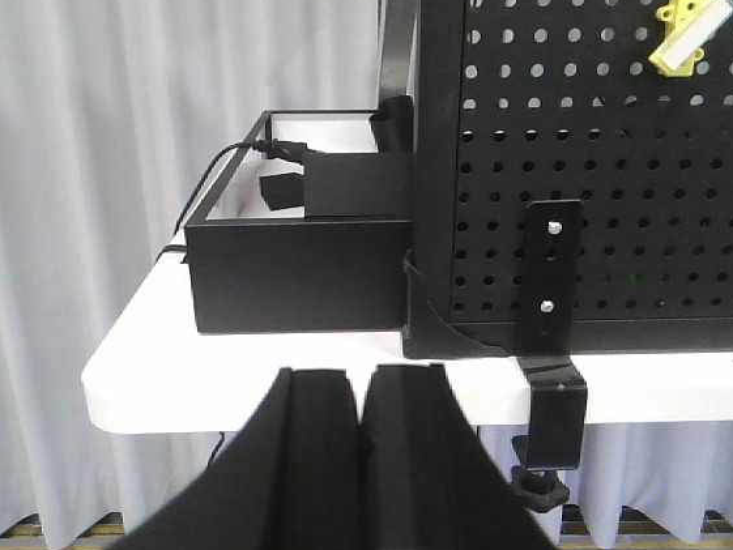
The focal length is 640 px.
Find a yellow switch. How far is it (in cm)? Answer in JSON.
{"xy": [689, 29], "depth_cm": 29.0}
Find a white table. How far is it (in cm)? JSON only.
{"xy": [246, 367], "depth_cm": 36.6}
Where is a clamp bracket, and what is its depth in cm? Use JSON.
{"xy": [552, 289], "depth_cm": 34.9}
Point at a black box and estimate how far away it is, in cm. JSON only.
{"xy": [299, 255], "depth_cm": 37.7}
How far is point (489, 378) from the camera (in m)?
0.354
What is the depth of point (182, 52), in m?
1.013
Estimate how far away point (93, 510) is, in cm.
132.8
